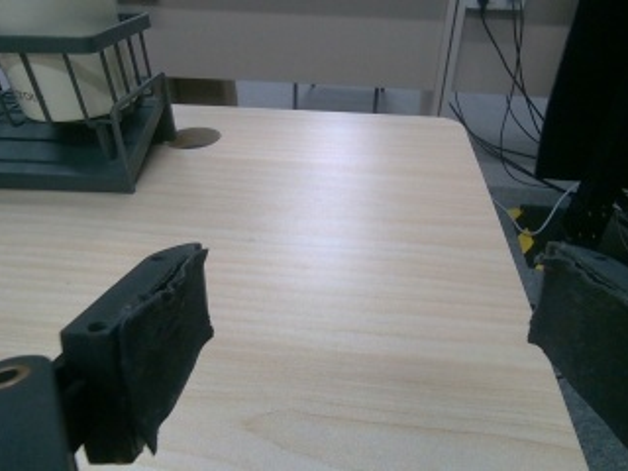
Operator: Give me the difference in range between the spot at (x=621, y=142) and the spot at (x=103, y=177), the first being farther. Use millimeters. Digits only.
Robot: 840
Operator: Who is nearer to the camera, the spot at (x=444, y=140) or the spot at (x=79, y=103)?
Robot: spot at (x=79, y=103)
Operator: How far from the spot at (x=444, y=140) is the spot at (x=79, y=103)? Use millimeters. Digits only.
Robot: 298
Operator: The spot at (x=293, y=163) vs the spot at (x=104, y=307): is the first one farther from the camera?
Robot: Yep.
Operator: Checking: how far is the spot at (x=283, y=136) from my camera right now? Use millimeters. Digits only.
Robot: 404
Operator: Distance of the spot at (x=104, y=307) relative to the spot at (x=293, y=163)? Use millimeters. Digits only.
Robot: 294
